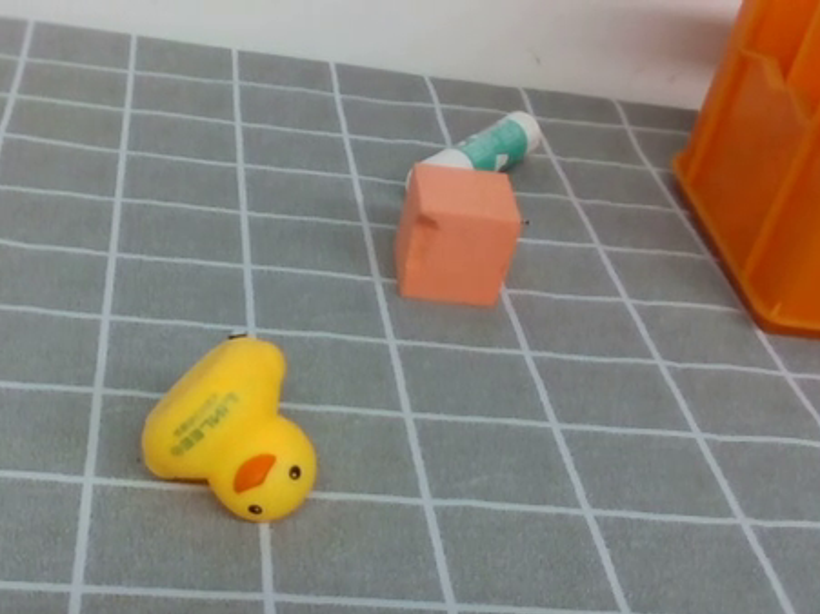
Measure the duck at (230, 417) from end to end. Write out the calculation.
Physical size ~ 4.6 cm
Edge pixels: (172, 388), (317, 461)
Size in pixels = sqrt((317 - 172)**2 + (461 - 388)**2) = 162 px
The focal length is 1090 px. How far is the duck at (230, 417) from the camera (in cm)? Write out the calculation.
Distance from the camera = focal length * physical size / size in pixels = 1090 * 4.6 / 162 = 31.0 cm
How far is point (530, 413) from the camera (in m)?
0.364
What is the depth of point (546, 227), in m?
0.467
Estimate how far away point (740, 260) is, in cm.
44.1
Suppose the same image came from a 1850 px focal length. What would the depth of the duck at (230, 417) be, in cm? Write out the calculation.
Distance from the camera = focal length * physical size / size in pixels = 1850 * 4.6 / 162 = 52.5 cm
